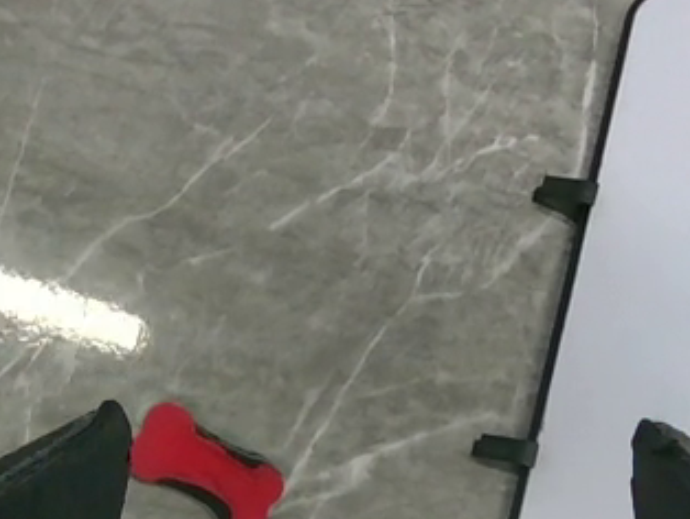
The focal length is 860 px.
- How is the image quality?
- The image is a little soft and grainy, with a bright glare on the left.
- Taking 200 mm as the threshold, is the marble seen at (379, 434) beyond it from the camera? Write 1 for yes and 0 for no.
- 1
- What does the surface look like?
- It is a glossy grey surface with white, marble-like veins.
- Report the depth value at the point at (220, 49).
- Around 458 mm.
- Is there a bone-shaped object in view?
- Yes, a red bone-shaped object is near the bottom of the photo.
- Check: the point at (605, 407) nearer than 300 mm to camera? Write 1 for yes and 0 for no.
- 0
